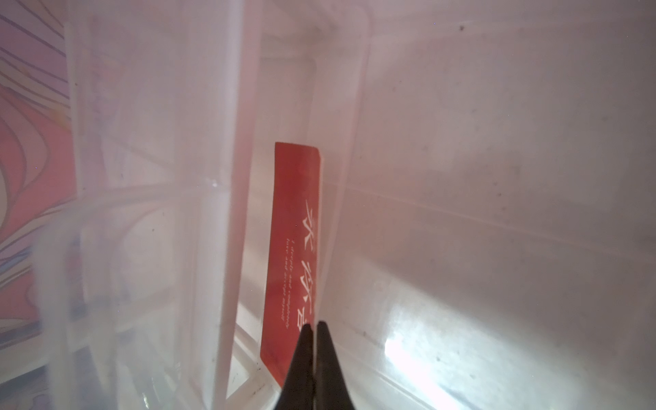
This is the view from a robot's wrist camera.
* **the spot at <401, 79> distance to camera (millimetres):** 99
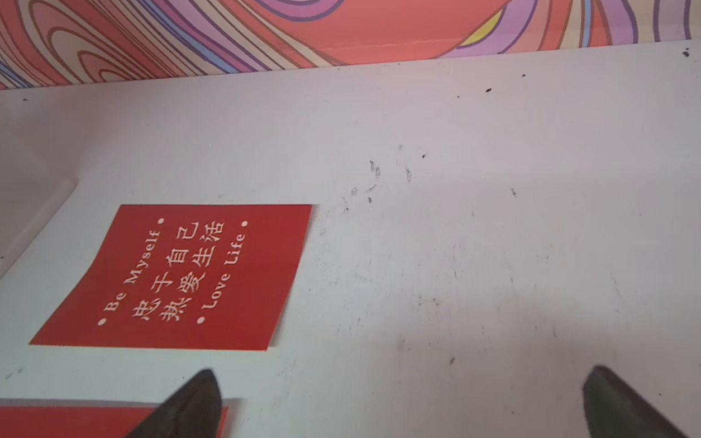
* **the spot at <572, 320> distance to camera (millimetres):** 182
